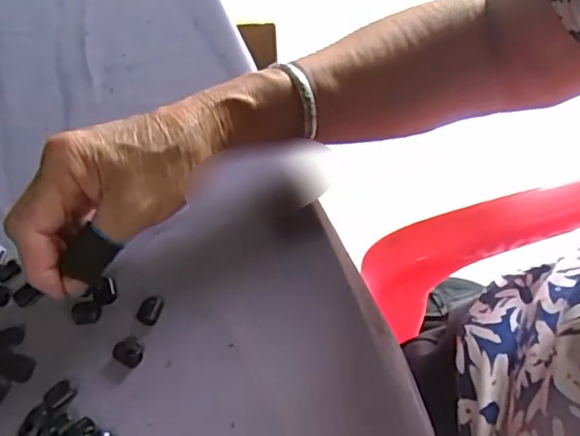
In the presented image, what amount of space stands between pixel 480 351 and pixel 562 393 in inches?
2.99

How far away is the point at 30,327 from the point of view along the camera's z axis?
1.091 feet

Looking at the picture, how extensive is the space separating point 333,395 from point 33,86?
1.205 ft

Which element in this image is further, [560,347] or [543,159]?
[543,159]

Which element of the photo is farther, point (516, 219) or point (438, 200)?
point (438, 200)

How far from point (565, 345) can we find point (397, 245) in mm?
125

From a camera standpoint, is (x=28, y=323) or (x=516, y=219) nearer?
(x=28, y=323)

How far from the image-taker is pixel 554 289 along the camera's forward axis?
0.361 metres

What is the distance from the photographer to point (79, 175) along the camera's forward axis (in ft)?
0.953

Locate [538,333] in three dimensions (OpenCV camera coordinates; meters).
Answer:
(0.145, 0.067, 0.341)

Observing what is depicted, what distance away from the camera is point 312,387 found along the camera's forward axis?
0.988 ft

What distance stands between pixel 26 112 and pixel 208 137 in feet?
0.781

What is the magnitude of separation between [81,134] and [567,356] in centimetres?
27.5

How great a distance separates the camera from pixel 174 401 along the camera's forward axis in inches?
11.78

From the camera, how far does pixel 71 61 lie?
50.5 cm

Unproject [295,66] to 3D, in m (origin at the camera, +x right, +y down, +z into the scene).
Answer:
(0.003, -0.089, 0.344)

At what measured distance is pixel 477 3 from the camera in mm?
360

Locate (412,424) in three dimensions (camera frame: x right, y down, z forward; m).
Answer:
(0.061, 0.102, 0.289)

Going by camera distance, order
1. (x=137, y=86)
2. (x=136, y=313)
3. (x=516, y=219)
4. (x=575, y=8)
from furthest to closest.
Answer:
(x=137, y=86), (x=516, y=219), (x=136, y=313), (x=575, y=8)

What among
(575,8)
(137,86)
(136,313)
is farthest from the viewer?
(137,86)

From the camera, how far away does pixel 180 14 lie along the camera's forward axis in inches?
21.91

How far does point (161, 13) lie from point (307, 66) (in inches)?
10.71

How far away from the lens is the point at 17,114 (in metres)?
0.472
